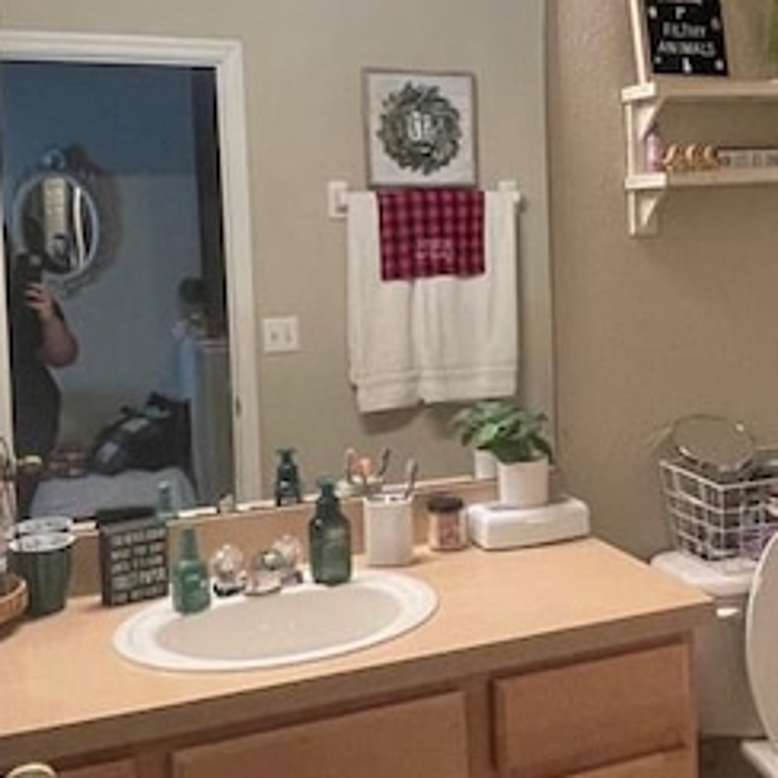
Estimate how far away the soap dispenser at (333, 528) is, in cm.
189.8
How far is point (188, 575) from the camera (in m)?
1.779
